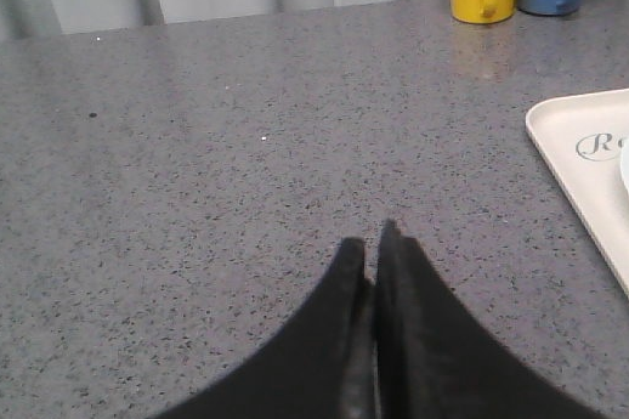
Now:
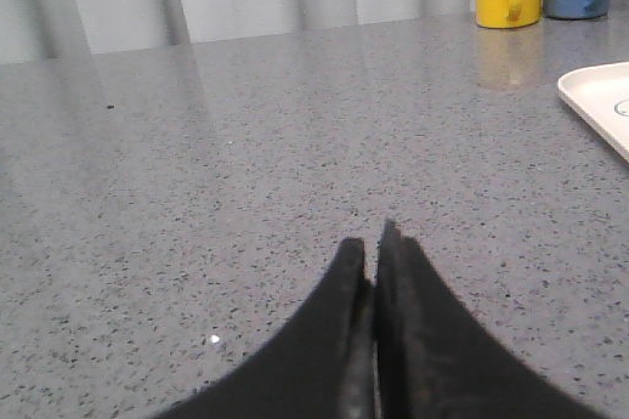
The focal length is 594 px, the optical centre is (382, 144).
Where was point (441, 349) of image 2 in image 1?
on the gripper
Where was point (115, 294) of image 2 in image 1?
[127, 365]
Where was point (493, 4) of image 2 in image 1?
[468, 0]
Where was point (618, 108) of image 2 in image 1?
[579, 148]
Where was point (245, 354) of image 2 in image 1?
out of view
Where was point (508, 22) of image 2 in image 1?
[482, 18]
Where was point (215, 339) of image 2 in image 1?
hidden
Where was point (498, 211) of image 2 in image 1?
[465, 277]
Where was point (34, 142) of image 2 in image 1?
[23, 162]
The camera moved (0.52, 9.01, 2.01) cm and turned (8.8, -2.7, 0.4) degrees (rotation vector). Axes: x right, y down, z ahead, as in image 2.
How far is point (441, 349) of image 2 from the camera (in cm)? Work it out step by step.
Match in image 1: it moves with the camera, so can't triangulate
Depth by eye: about 7.7 cm
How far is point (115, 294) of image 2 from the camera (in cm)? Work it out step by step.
Match in image 1: (127, 365)
Lens distortion: small
Corrected for the turn = (127, 365) rotated by (-8.8, 2.7, -0.4) degrees = (144, 472)
Shift in y = 472 - 294 = 178 px
Pixels from centre = 472 - 144 = 328 px
Depth = (focal length * move down - pixels from centre * move ahead) / shift = (594 * 9.01 - 328 * 2.01) / 178 = (5351.94 - 659.28) / 178 = 4692.66 / 178 = 26.4 cm
